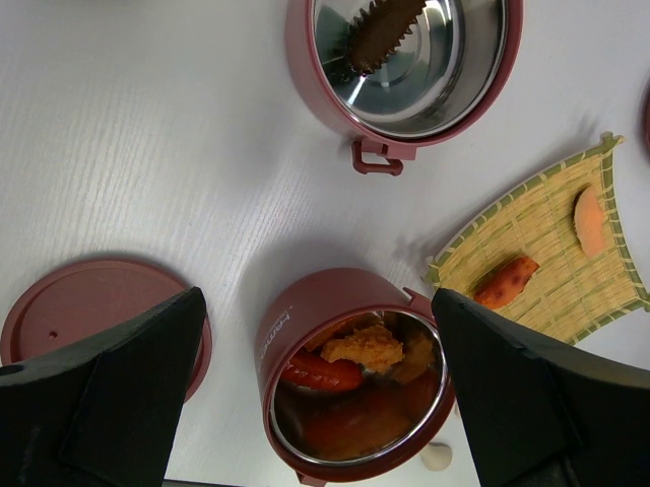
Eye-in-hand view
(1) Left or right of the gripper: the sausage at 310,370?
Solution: I'm going with left.
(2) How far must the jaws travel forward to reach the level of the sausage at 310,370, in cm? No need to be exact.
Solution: About 5 cm.
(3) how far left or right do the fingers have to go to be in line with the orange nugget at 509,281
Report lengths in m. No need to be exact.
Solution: 0.17 m to the right, approximately.
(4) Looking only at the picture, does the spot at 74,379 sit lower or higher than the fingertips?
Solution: The spot at 74,379 is lower in the picture.
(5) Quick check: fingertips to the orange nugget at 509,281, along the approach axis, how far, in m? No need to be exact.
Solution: Close to 0.13 m.
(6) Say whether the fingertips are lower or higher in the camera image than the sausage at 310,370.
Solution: The fingertips are higher in the camera image.
